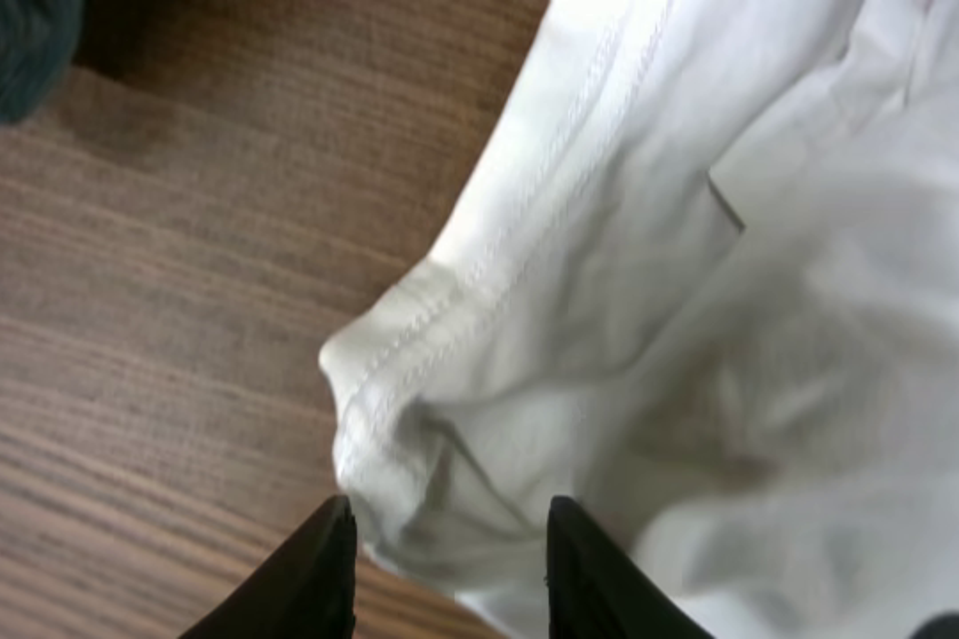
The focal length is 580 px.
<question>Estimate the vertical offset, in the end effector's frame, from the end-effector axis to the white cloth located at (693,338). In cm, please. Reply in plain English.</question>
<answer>That's 1.7 centimetres up, gripper frame.</answer>
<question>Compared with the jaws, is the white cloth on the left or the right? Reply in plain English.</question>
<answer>Going by the photo, right.</answer>
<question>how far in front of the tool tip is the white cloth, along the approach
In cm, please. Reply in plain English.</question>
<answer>About 3.3 centimetres.</answer>
